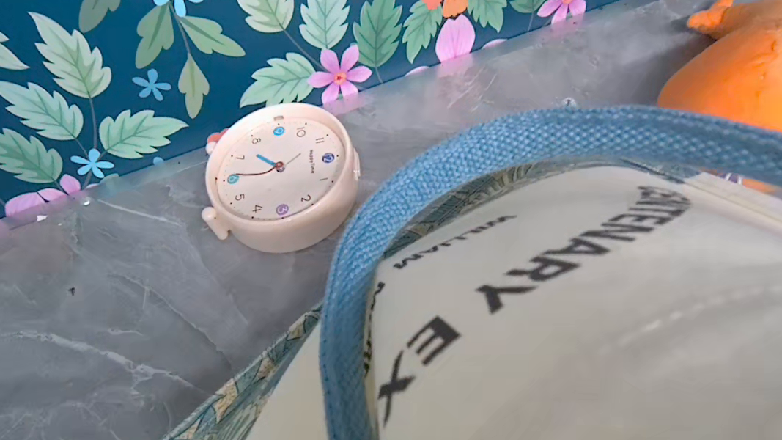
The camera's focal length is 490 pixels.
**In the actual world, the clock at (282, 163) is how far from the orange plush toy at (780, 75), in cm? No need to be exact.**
36 cm

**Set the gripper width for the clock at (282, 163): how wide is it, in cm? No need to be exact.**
13 cm

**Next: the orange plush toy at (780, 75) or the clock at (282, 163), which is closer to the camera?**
The orange plush toy

